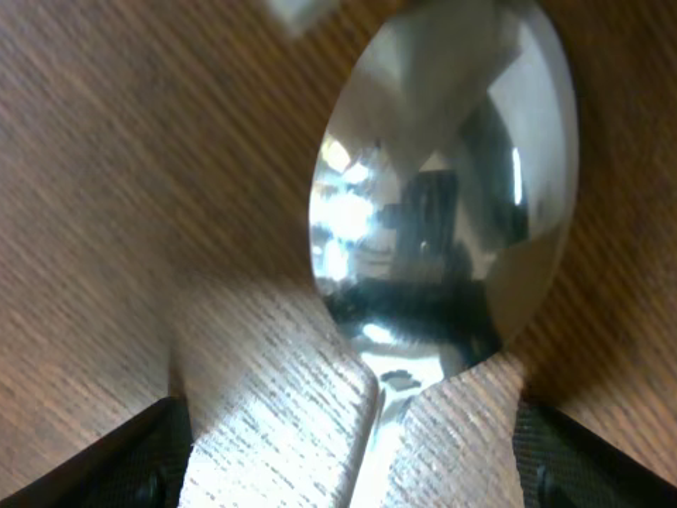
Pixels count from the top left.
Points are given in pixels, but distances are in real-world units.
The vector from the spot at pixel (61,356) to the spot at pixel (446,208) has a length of 3.2 in.
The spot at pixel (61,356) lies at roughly 3.7 in from the camera.
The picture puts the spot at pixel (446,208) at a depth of 3.0 in.
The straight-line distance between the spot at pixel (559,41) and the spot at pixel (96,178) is 3.3 in.
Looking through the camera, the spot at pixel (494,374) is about 3.7 in away.
